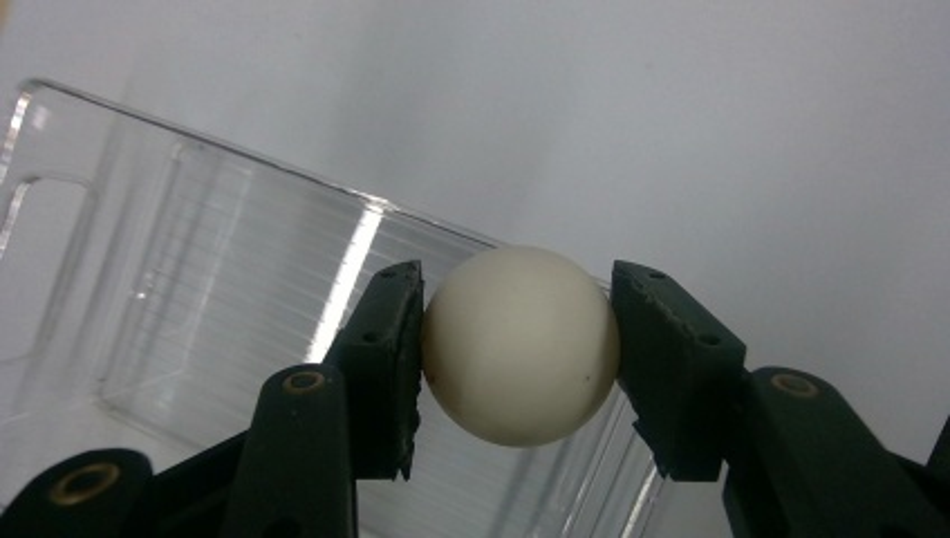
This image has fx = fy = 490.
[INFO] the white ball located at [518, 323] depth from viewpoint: 7.7 centimetres
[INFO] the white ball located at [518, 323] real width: 3.4 centimetres
